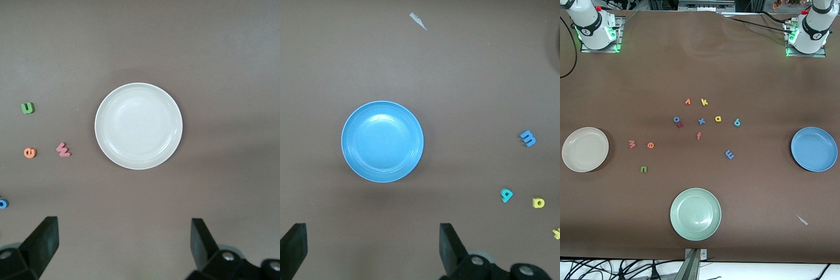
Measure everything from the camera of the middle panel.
Input: My camera shows the blue plate @ (382,142); should I move up or down in this frame to point straight at it?
Output: up
Input: How far ahead of your fingertips is the blue plate @ (382,142), counting only the way the gripper faces in inches?
Output: 15.8
